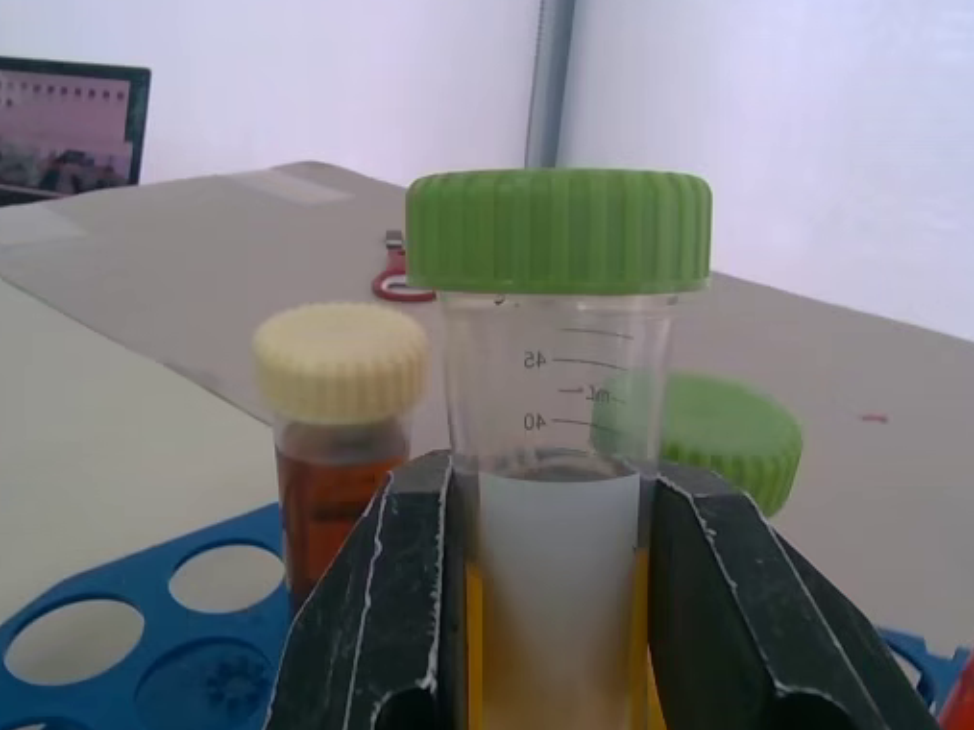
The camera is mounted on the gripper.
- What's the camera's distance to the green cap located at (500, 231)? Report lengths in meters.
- It's about 0.071 m away.
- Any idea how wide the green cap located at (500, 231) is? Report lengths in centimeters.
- I'd put it at 1.1 cm.
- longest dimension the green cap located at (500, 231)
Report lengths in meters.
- Best guess, 0.030 m.
